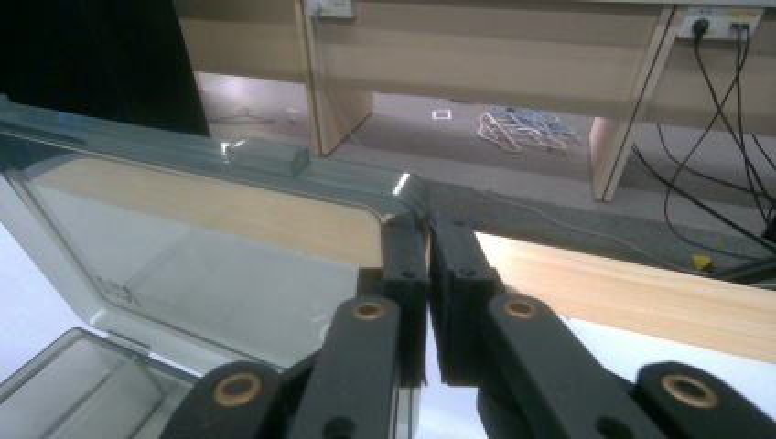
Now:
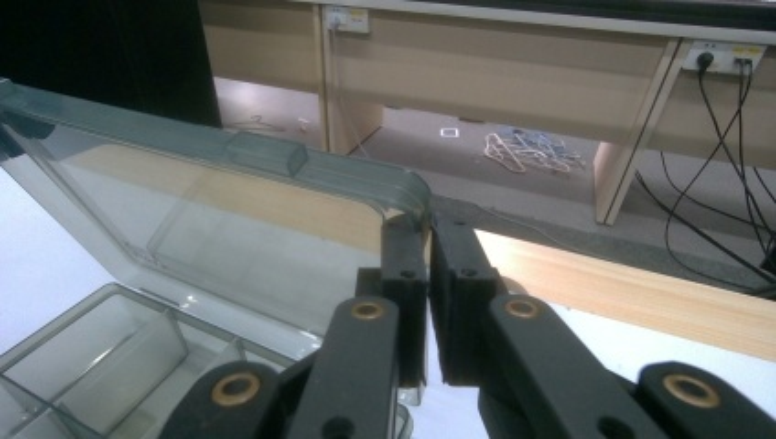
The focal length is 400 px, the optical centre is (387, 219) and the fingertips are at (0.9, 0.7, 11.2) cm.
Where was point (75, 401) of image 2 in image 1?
out of view
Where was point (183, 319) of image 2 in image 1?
[153, 365]
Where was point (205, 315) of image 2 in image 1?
[179, 359]
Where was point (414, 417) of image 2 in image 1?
out of view
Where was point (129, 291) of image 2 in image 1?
[94, 336]
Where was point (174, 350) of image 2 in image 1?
[149, 394]
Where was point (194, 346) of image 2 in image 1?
[170, 389]
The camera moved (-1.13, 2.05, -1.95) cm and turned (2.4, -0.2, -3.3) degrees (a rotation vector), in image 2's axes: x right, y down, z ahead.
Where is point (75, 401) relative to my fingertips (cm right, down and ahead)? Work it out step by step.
Same point in image 1: out of view, so can't triangulate
Estimated depth ~ 18.6 cm
Right of the camera ~ -14.7 cm
Down from the camera ~ 8.6 cm
Offset = (right, down, depth) - fingertips = (-14.7, 8.6, 18.6) - (0.9, 0.7, 11.2) = (-15.6, 7.9, 7.4) cm
Between the fingers? no
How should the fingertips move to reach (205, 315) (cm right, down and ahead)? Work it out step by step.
Same point in image 1: (179, 359)
Lens distortion: small
With the camera's turn undone = (179, 359) rotated by (-2.4, 0.2, 3.3) degrees = (169, 365)
Disparity in y = 365 - 315 = 50 px
Pixels from centre = 365 - 219 = 146 px
Depth = (focal length * move down - pixels from centre * move ahead) / disparity = (400 * 2.05 - 146 * (-1.95)) / 50 = (820 - (-284.7)) / 50 = 1104.7 / 50 = 22.1 cm
Right of the camera = (x - centre x) * depth / focal length = (205 - 387) * 22.1 / 400 = -10.1 cm
Down from the camera = (y - centre y) * depth / focal length = (315 - 219) * 22.1 / 400 = 5.3 cm
Offset = (right, down, depth) - fingertips = (-10.1, 5.3, 22.1) - (0.9, 0.7, 11.2) = (-11.0, 4.6, 10.9) cm
Between the fingers? no
